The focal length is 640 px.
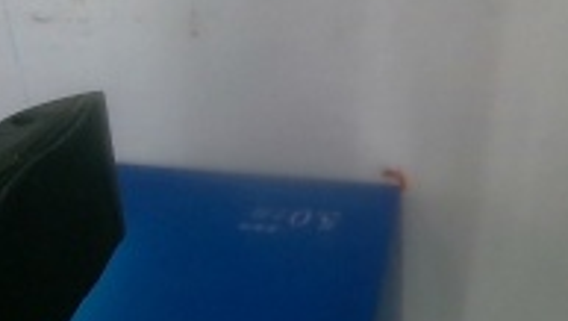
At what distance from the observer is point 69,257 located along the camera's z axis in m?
0.087

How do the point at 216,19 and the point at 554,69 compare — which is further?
the point at 216,19

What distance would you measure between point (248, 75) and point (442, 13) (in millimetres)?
76

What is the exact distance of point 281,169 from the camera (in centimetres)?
25.7

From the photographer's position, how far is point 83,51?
10.06 inches

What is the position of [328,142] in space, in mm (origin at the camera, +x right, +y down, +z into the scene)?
(17, -7, 246)

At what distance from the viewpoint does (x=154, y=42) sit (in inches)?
9.67

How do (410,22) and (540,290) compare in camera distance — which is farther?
(540,290)

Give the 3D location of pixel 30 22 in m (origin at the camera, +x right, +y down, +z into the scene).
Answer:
(-0.097, -0.054, 0.256)

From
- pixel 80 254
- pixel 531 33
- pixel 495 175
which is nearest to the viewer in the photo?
pixel 80 254

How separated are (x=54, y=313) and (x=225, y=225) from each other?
147 millimetres

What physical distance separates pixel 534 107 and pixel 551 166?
0.97 inches

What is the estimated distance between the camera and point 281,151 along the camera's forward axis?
254 mm

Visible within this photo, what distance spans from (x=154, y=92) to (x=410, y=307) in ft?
0.450

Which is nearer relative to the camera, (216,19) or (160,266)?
(160,266)

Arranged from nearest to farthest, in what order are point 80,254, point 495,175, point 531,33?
point 80,254, point 531,33, point 495,175

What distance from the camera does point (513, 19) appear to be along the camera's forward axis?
0.676 feet

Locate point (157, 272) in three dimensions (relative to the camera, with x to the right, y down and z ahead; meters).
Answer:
(-0.039, 0.034, 0.212)

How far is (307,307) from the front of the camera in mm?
193

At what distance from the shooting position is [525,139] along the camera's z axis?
0.739 ft

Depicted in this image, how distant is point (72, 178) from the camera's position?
86mm

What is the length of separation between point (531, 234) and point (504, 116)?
5.1 centimetres
